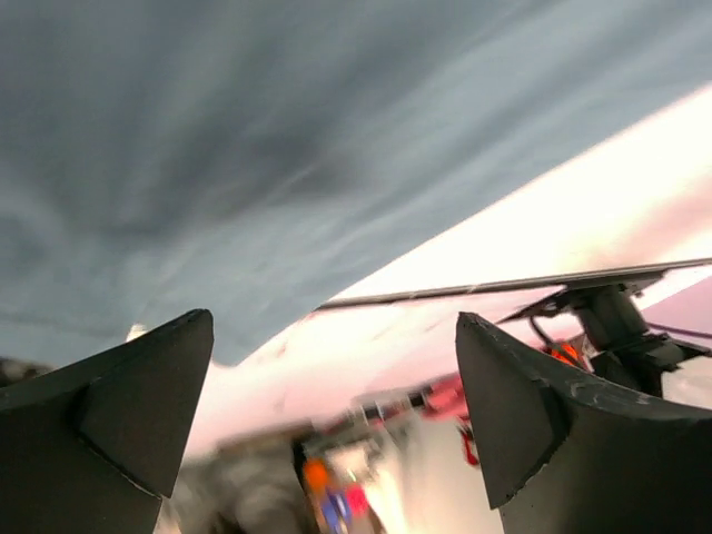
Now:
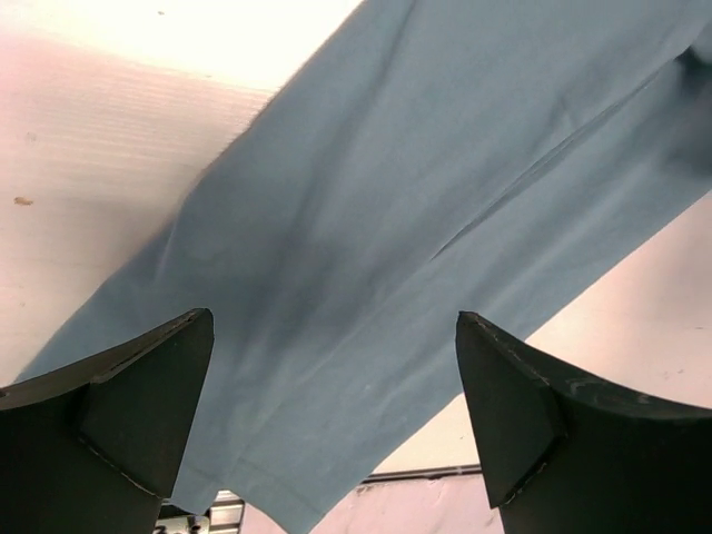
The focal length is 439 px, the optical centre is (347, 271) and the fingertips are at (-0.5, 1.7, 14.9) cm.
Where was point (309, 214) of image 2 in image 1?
out of view
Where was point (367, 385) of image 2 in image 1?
[321, 226]
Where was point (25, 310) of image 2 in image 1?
out of view
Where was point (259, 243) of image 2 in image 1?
out of view
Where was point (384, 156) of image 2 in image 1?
out of view
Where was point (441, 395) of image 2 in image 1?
[414, 237]
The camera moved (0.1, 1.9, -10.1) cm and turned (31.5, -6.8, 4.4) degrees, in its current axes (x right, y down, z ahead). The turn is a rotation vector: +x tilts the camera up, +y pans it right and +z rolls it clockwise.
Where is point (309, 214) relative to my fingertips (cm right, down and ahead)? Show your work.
In image 1: out of view, so can't triangulate
Depth ≈ 22.7 cm
Right of the camera = (x - centre x) * depth / focal length = (309 - 347) * 22.7 / 439 = -2.0 cm
Down from the camera = (y - centre y) * depth / focal length = (214 - 271) * 22.7 / 439 = -2.9 cm
From the fingertips = (right, down, depth) - fingertips = (-2.0, -2.9, 22.7) - (-0.5, 1.7, 14.9) = (-1.5, -4.6, 7.8) cm
If I closed now, would that point be between the fingertips? no
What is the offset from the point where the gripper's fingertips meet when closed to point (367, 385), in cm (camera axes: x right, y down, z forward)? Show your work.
In image 1: (321, 226)
Lens distortion: small
With the camera's turn undone = (321, 226) rotated by (-31.5, 6.8, -4.4) degrees = (381, 482)
Parallax in y = 482 - 385 = 97 px
Pixels from centre = 482 - 271 = 211 px
Depth = (focal length * move down - pixels from centre * move ahead) / parallax = (439 * 1.9 - 211 * (-10.1)) / 97 = (834.1 - (-2131.1)) / 97 = 2965.2 / 97 = 30.6 cm
Right of the camera = (x - centre x) * depth / focal length = (367 - 347) * 30.6 / 439 = 1.4 cm
Down from the camera = (y - centre y) * depth / focal length = (385 - 271) * 30.6 / 439 = 7.9 cm
From the fingertips = (right, down, depth) - fingertips = (1.4, 7.9, 30.6) - (-0.5, 1.7, 14.9) = (1.9, 6.2, 15.7) cm
If I closed now, would that point be between the fingertips? no
